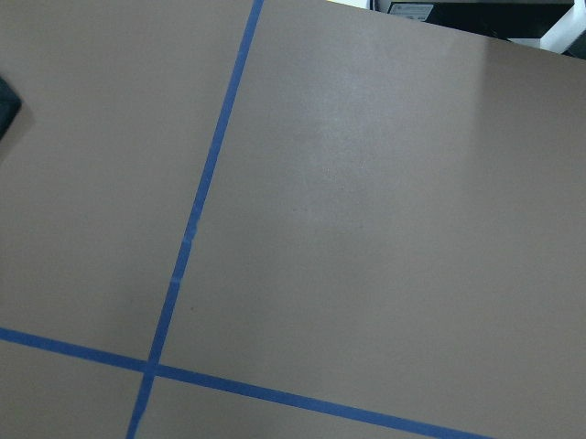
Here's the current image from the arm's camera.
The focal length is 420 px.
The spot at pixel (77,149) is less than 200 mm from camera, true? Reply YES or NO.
NO
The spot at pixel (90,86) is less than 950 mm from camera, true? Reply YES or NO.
YES
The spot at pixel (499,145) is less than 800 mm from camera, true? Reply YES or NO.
YES
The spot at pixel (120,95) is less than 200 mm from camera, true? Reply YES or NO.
NO
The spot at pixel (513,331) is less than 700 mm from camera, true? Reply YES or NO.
YES
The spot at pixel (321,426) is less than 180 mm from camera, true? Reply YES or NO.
NO
